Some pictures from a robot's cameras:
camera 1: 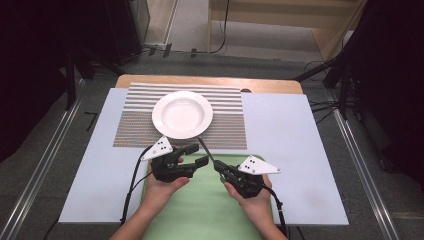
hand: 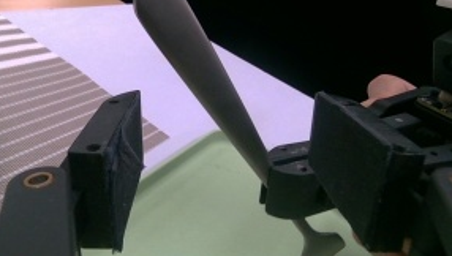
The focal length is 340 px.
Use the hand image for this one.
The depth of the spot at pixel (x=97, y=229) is 7.2 centimetres.
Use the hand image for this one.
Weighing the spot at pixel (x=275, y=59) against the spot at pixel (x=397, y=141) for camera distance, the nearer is the spot at pixel (x=397, y=141).
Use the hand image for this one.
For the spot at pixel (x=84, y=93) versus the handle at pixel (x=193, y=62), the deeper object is the spot at pixel (x=84, y=93).
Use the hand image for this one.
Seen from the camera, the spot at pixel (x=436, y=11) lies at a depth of 90.9 centimetres.
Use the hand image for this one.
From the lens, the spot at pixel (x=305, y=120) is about 45.5 centimetres away.
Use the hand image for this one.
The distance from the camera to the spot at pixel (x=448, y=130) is 16.7 centimetres.
